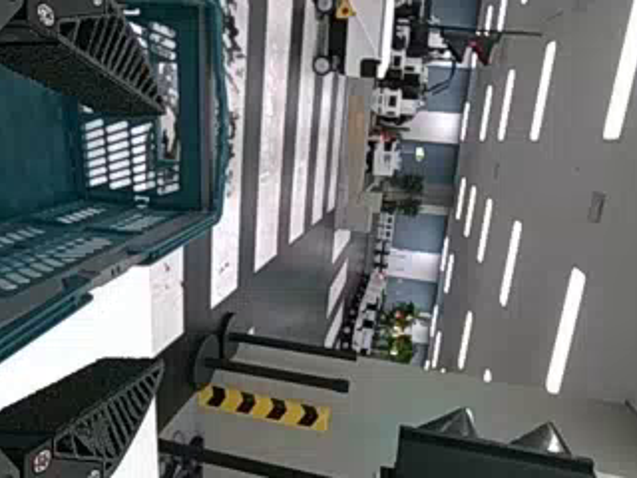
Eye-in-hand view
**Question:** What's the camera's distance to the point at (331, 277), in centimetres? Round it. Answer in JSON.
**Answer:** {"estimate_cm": 715}

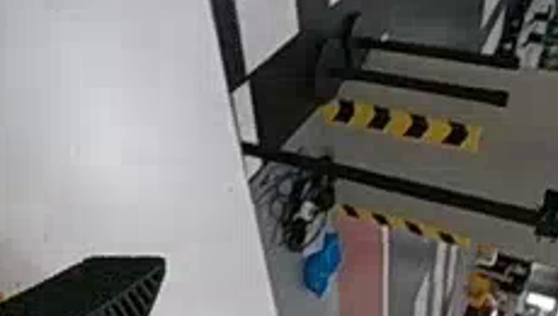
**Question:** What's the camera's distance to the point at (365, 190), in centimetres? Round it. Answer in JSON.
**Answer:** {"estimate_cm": 282}

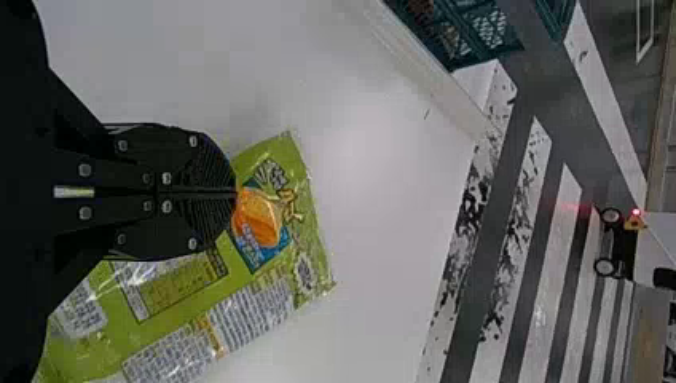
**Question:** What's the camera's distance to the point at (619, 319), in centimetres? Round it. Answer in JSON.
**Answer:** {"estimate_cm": 442}

